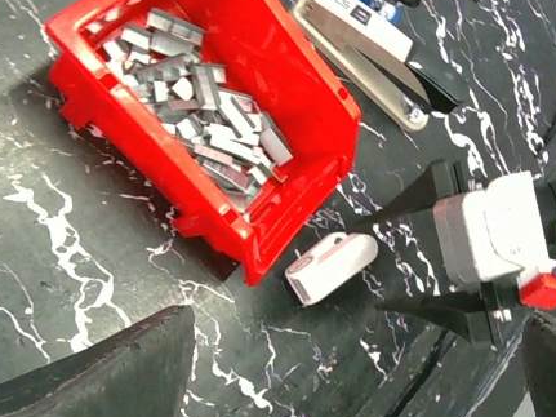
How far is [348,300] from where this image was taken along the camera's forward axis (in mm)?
443

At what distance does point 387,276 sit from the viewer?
1.526 feet

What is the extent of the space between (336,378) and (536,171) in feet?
1.110

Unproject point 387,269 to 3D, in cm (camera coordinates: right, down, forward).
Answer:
(9.4, 5.2, 46.6)

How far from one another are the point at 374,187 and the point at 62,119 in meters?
0.239

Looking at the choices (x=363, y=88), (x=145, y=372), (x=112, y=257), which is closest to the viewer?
(x=145, y=372)

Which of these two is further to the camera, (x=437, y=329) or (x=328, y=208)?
(x=437, y=329)

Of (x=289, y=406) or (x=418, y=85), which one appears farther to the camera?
(x=418, y=85)

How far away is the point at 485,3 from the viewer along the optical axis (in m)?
0.568

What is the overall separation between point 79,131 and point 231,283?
0.134m

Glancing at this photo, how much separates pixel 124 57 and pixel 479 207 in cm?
24.3

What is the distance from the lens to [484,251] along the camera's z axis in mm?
240

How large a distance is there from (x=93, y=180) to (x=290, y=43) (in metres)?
0.145

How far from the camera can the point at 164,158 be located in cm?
31.1

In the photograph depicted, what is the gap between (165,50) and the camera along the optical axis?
0.383 meters

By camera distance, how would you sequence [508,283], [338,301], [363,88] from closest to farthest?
[508,283], [338,301], [363,88]

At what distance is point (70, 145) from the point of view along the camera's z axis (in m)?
0.354

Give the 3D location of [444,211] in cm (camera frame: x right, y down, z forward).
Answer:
(7.8, 0.1, 25.5)

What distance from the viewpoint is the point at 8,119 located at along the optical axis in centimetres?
33.9

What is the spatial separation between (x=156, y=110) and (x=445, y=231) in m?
0.209

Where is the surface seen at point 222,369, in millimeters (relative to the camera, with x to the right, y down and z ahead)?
(-37, 111, 384)

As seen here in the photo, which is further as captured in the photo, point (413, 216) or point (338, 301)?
point (413, 216)

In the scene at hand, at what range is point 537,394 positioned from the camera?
12.6 cm
